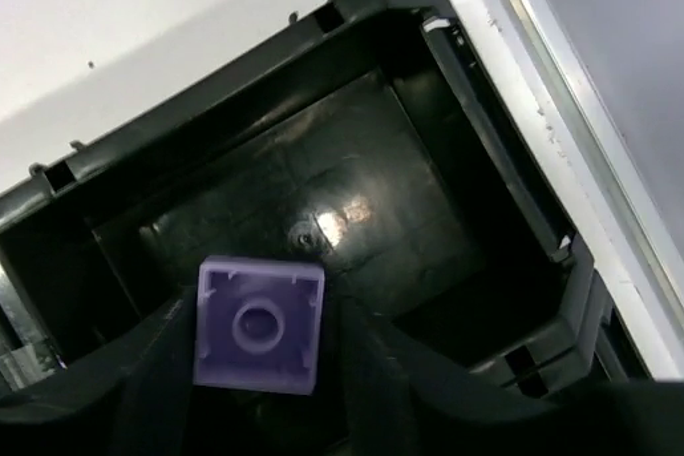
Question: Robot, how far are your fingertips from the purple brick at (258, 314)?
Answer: 0.6 centimeters.

